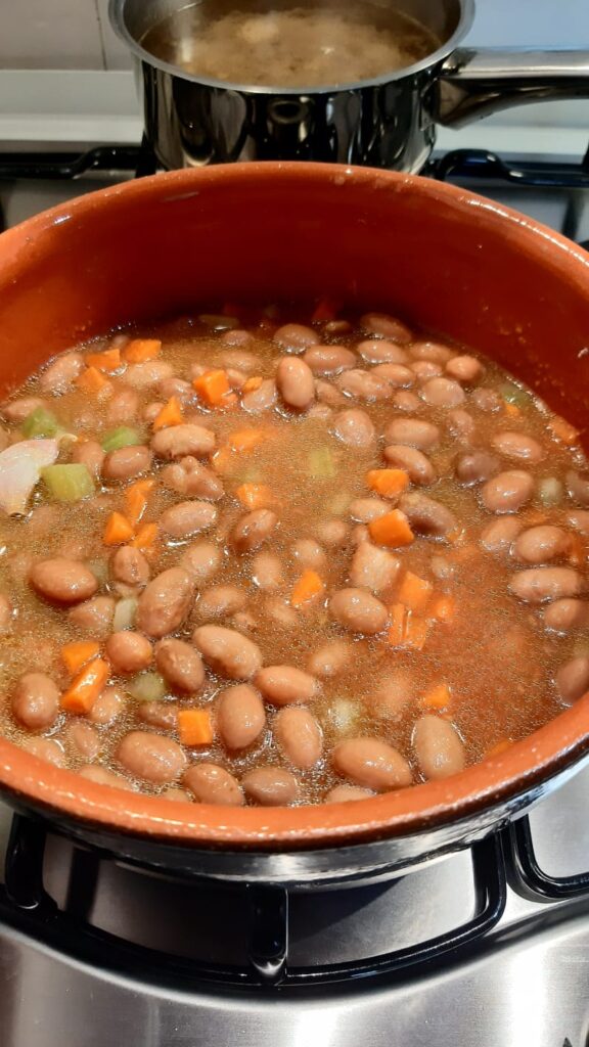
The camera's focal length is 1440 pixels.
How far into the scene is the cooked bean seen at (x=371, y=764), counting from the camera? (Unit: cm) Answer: I'd say 34.7 cm.
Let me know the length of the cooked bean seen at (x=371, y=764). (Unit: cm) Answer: Roughly 2.0 cm.
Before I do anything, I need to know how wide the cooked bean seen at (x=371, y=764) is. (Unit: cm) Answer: That'd be about 1.2 cm.
